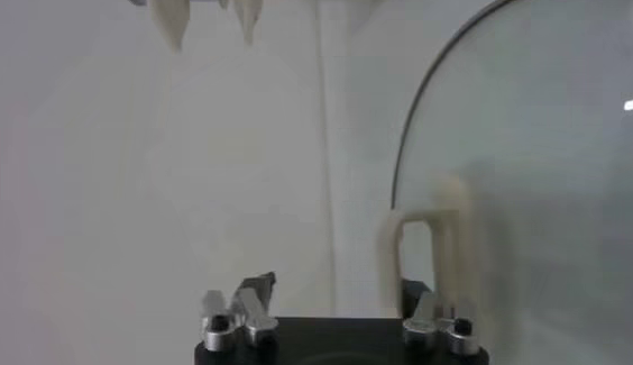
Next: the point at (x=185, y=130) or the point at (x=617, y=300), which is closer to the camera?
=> the point at (x=617, y=300)
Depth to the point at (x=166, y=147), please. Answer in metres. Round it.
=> roughly 0.55 meters
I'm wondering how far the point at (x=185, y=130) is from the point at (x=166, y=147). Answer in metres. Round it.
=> roughly 0.04 meters
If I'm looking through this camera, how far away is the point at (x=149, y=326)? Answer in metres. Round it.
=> roughly 0.55 meters
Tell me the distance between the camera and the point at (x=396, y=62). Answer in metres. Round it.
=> roughly 0.32 meters
